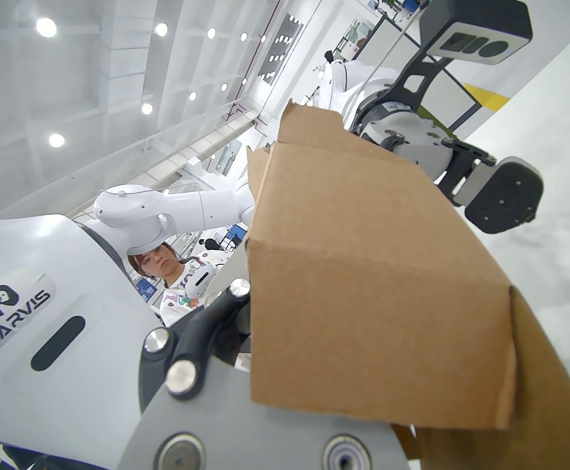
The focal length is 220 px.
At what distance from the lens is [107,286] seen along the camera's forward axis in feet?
0.98

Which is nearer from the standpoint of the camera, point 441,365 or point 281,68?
point 441,365

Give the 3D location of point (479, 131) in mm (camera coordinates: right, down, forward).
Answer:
(376, -200, 401)

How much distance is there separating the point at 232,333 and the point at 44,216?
432 millimetres

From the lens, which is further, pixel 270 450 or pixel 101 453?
pixel 101 453

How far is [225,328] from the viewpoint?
0.07 meters

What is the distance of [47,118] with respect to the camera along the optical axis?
294.6 cm

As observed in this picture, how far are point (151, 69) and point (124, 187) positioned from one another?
5.50m

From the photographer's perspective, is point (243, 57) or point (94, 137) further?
point (243, 57)

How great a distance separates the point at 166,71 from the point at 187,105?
1.21 metres

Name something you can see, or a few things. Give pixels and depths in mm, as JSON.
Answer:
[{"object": "carton", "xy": [365, 288], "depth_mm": 59}]

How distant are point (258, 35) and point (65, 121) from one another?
17.348 feet

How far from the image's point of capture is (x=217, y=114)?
249.09 inches

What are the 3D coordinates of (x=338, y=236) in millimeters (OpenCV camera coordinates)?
(15, 0, 65)

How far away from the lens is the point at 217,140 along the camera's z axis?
614.8 centimetres

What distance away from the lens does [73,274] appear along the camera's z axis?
263 millimetres

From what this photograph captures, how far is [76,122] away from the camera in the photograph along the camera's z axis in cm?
339.3

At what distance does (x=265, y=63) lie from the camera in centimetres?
602.4
